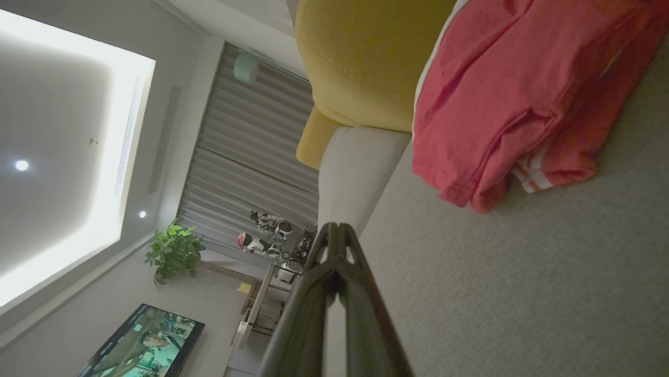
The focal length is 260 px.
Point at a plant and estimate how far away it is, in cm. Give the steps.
Position in the image: (174, 251)
Edges: (161, 283), (185, 228)
Size in the image = sqrt((185 - 161)**2 + (283 - 228)**2) = 60 px
True size ~ 75.2 cm
Distance = focal length * true size / size in the image = 260 * 75.2 / 60 = 325.9 cm
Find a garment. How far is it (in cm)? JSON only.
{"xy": [512, 100], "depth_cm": 15.0}
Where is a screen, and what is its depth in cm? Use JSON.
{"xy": [141, 341], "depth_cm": 236.8}
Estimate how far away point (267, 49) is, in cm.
250.0
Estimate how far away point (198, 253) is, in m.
3.397
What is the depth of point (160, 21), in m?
2.439
